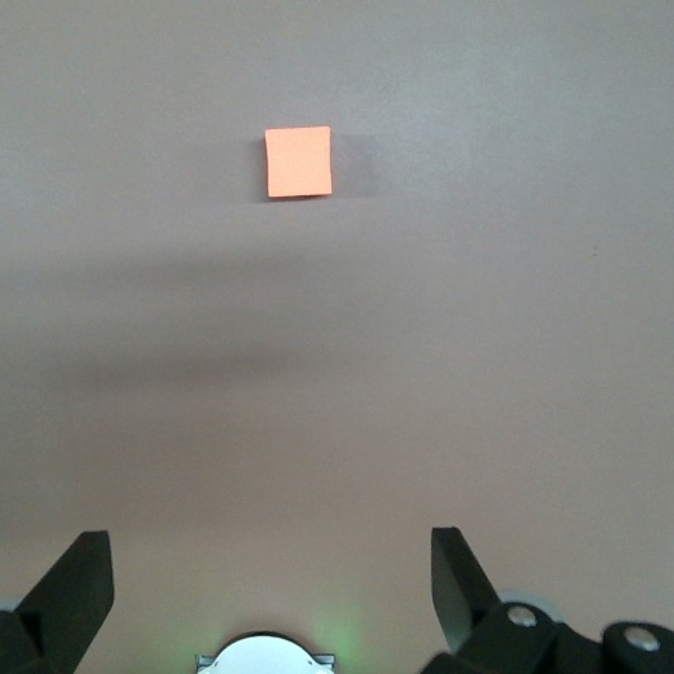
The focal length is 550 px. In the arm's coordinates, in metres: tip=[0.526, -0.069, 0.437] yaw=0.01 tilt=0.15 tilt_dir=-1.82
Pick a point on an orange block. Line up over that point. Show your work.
Orange block: at (298, 163)
Going straight down, the gripper lands at: (310, 288)
Error right in the image ~ -0.009 m
Error up in the image ~ 0.127 m
Image right, in the arm's axes = (cos(yaw), sin(yaw)) = (cos(0.01), sin(0.01)) = (1.000, 0.010)
Image up, in the arm's axes = (-sin(yaw), cos(yaw)) = (-0.010, 1.000)
Move = error right * image right + error up * image up = -0.009 * (1.000, 0.010) + 0.127 * (-0.010, 1.000) = (-0.010, 0.127) m
New position = tip + move = (0.526, -0.069) + (-0.010, 0.127) = (0.516, 0.058) m
Length of the move = sqrt((-0.010)**2 + 0.127**2) = 0.127 m
Lined up already (within 0.02 m)? 0.127 >= 0.02, so no
